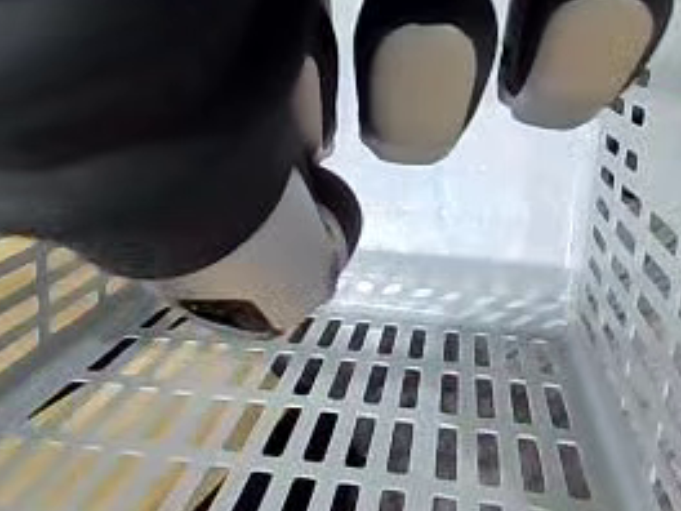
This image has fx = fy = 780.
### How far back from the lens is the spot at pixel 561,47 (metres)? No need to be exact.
0.09

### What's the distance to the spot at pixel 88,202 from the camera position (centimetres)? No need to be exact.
7

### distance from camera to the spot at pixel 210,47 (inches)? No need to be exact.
2

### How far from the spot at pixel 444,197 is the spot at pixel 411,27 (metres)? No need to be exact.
0.33

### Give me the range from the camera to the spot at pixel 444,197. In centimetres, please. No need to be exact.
41

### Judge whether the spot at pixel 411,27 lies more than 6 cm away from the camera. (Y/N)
Y

